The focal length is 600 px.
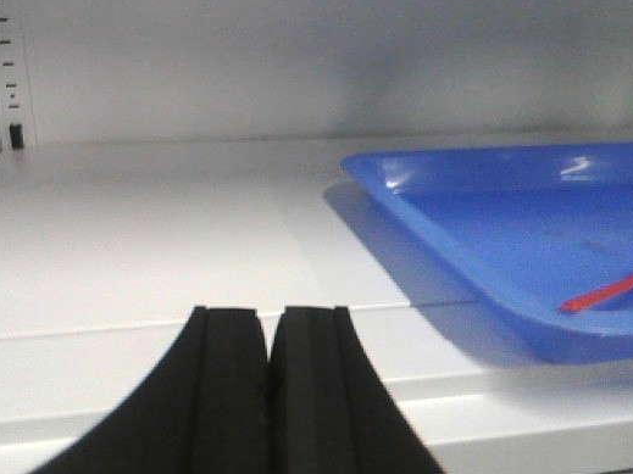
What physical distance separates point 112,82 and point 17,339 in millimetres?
371

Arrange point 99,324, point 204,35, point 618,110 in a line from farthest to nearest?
point 618,110 → point 204,35 → point 99,324

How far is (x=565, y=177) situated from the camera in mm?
483

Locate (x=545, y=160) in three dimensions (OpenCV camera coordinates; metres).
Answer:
(0.176, -0.060, 0.478)

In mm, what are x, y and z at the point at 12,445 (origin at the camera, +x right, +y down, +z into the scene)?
(-103, 71, 205)

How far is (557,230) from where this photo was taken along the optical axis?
393 mm

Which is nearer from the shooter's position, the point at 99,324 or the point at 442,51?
the point at 99,324

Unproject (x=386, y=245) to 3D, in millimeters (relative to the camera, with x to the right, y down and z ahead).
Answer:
(41, 5, 365)

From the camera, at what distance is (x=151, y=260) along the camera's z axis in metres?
0.34

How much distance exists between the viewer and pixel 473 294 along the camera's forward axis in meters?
0.29

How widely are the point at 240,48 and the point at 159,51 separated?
0.08m

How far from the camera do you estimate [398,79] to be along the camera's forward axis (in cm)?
63.9

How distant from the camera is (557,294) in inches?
12.15

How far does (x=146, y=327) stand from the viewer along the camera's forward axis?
0.899ft

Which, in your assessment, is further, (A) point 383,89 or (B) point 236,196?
(A) point 383,89

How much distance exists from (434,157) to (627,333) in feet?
0.81

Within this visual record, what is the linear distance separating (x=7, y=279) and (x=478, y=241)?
26.5cm

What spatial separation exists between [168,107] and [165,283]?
1.060 feet

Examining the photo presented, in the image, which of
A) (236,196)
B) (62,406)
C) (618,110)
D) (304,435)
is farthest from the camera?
(618,110)

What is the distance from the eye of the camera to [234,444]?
0.257 feet

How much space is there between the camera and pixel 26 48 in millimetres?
536

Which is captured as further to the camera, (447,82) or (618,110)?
(618,110)

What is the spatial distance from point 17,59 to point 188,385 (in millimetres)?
549
